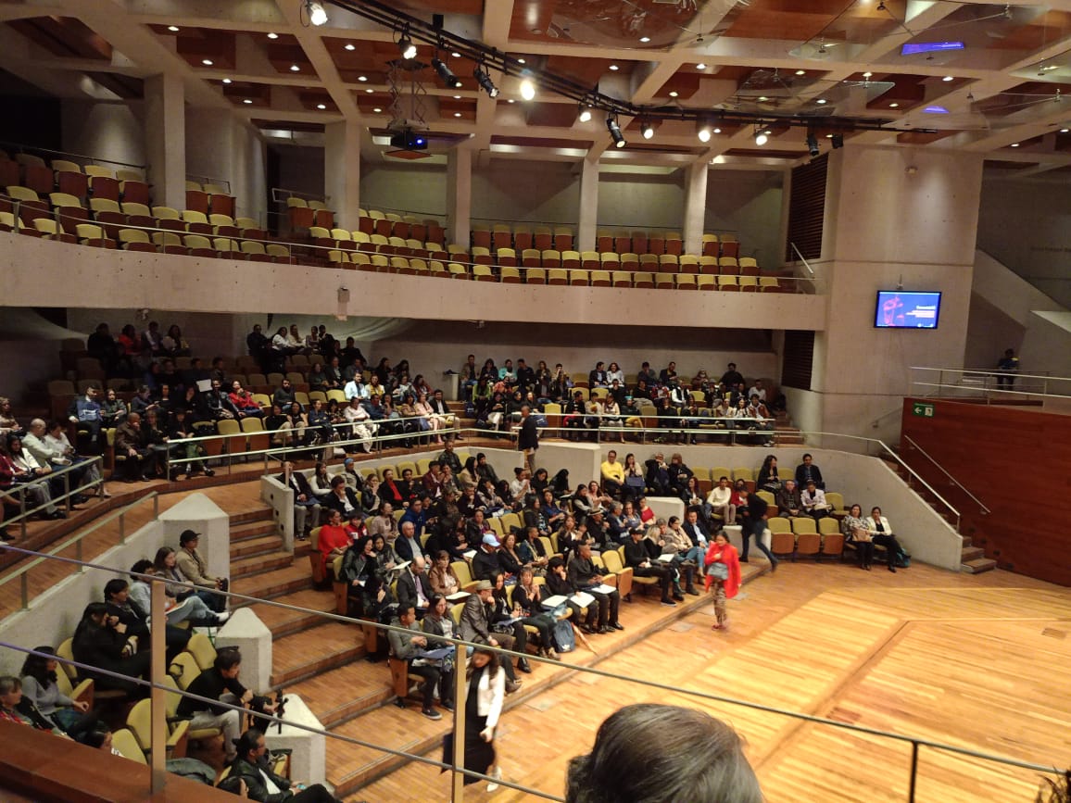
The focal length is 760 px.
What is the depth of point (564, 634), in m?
8.02
